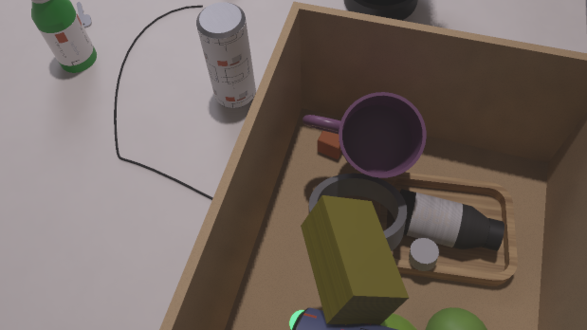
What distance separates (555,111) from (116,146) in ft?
1.58

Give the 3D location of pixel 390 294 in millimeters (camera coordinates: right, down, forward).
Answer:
(65, 88, 374)

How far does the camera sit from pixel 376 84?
578 mm

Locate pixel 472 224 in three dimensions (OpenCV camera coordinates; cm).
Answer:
(17.2, 5.6, 52.8)

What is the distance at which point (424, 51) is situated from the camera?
1.688 feet

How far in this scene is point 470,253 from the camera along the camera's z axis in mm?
560

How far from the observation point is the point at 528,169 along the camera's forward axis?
1.995 feet

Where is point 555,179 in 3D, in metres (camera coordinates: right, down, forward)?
(0.271, 0.015, 0.573)

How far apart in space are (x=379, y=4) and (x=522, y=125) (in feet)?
0.80

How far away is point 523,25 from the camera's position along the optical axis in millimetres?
715

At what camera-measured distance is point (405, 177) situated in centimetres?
58.7

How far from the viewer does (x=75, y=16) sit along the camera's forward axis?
0.64m

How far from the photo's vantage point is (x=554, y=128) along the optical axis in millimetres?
558

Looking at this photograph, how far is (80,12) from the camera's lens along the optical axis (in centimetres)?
75.0
